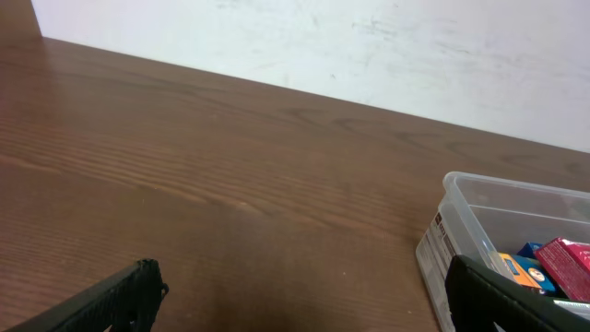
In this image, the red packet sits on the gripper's right.
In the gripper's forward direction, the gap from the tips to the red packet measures 13cm.
